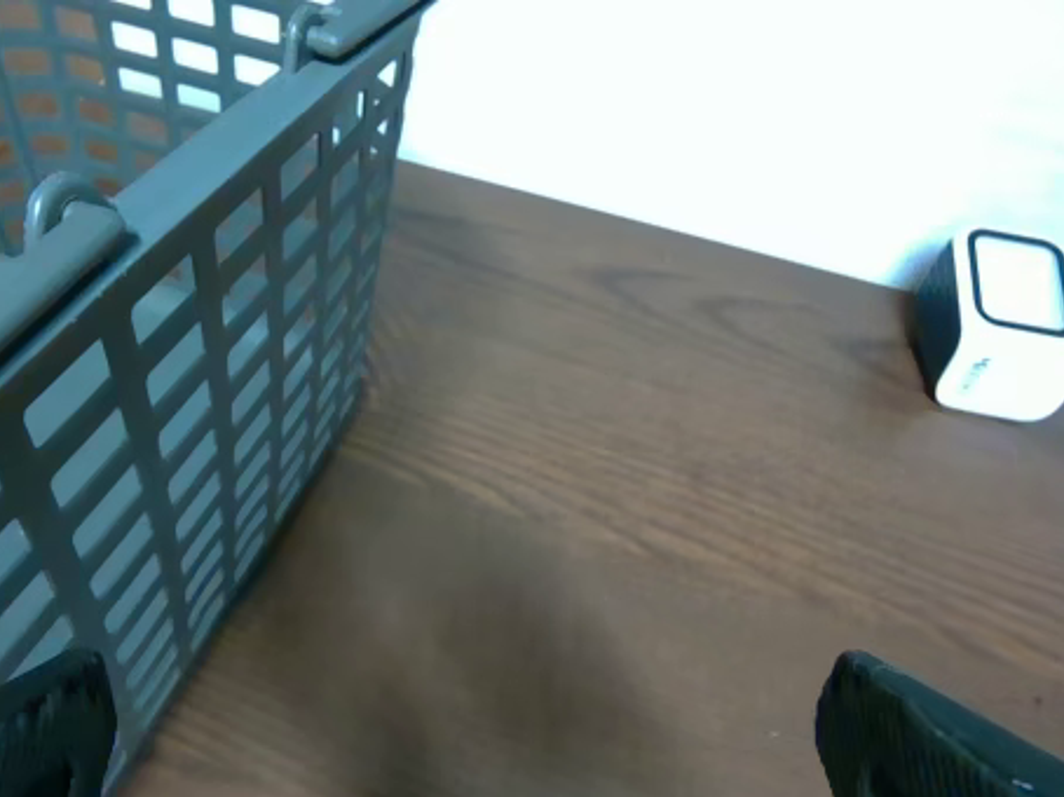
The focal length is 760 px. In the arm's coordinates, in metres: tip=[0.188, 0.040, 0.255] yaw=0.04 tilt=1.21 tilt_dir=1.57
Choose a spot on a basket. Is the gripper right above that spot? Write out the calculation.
Basket: pixel (3, 493)
Spot straight below the gripper: below the image
Offset right in the image ≈ -0.087 m
Offset up in the image ≈ 0.052 m
Image right, in the arm's axes = (cos(yaw), sin(yaw)) = (cos(0.04), sin(0.04)) = (0.999, 0.040)
Image up, in the arm's axes = (-sin(yaw), cos(yaw)) = (-0.040, 0.999)
Move = offset right × image right + offset up × image up = -0.087 × (0.999, 0.040) + 0.052 × (-0.040, 0.999) = (-0.089, 0.048) m
New position = tip + move = (0.188, 0.040) + (-0.089, 0.048) = (0.099, 0.088) m
Length of the move = √((-0.089)² + 0.048²) = 0.101 m
Lined up (within 0.02 m)? 0.101 ≥ 0.02, so no
